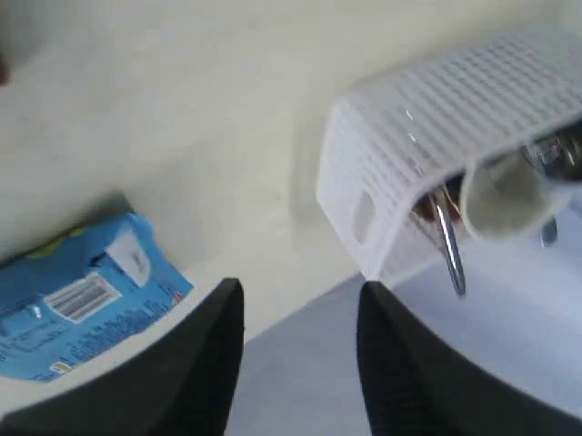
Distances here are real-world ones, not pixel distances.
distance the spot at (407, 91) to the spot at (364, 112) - 3 cm
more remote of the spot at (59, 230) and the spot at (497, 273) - the spot at (497, 273)
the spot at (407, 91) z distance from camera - 27 cm
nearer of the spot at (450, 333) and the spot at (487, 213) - the spot at (487, 213)
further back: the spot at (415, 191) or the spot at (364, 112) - the spot at (364, 112)
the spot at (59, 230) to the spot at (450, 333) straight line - 72 cm
